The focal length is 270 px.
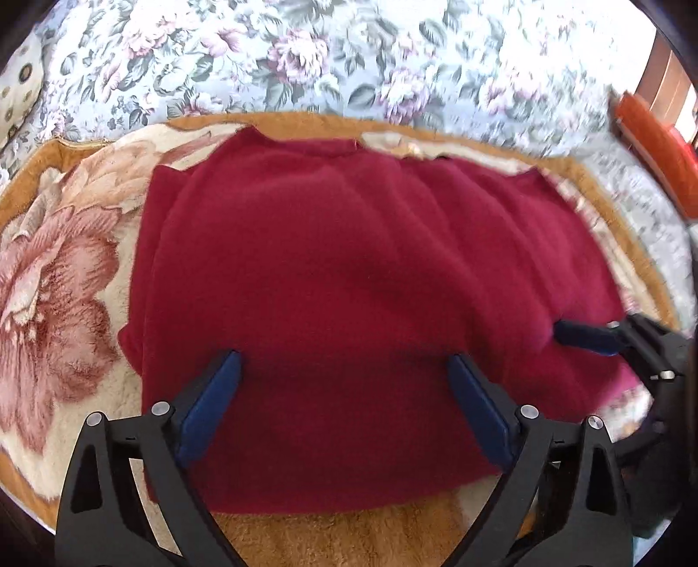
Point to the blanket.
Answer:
(57, 271)

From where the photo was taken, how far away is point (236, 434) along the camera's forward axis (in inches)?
3.59

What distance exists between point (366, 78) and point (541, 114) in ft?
1.075

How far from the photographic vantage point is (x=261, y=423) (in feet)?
0.312

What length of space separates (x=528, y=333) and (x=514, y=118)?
41.0cm

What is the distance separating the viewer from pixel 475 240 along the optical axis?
151 millimetres

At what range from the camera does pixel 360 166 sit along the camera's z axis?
17.2 cm

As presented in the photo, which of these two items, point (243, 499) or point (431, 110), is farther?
point (431, 110)

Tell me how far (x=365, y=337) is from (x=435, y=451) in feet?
0.204

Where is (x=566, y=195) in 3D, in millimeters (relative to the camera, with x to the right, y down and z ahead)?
(341, -139, 293)

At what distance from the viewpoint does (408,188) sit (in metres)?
0.161

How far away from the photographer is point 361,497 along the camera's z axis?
86mm

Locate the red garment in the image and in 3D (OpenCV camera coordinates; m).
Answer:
[358,262], at (0.006, -0.011, 0.126)

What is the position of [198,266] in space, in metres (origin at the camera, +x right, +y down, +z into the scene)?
(-0.070, -0.009, 0.113)

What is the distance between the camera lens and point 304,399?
0.102 meters

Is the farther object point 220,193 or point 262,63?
point 262,63

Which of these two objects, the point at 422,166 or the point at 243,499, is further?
the point at 422,166

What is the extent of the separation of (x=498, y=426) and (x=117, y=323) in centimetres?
18.7

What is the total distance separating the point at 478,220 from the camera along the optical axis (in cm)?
16.1
